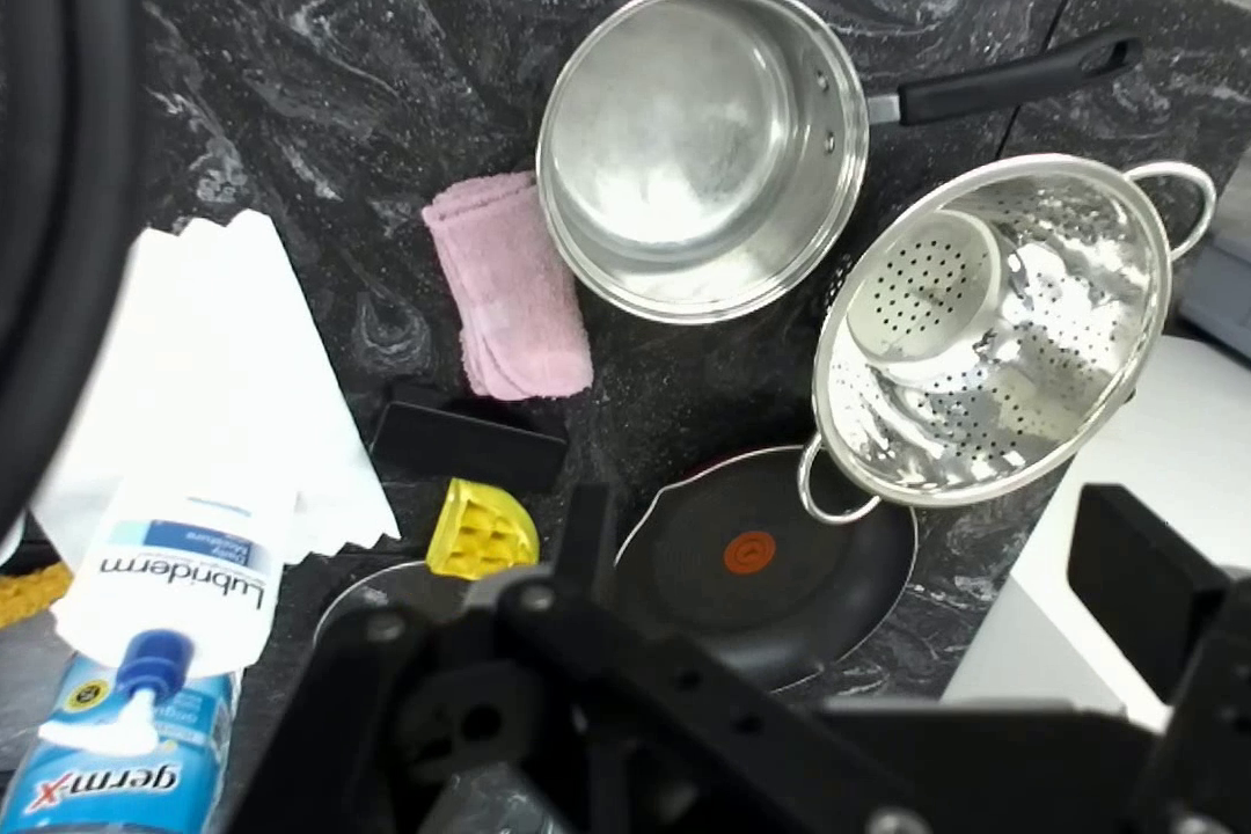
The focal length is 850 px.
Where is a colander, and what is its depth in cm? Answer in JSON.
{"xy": [1074, 313], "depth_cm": 54.7}
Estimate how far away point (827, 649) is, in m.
0.763
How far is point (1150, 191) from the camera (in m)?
0.607
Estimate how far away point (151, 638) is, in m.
0.427
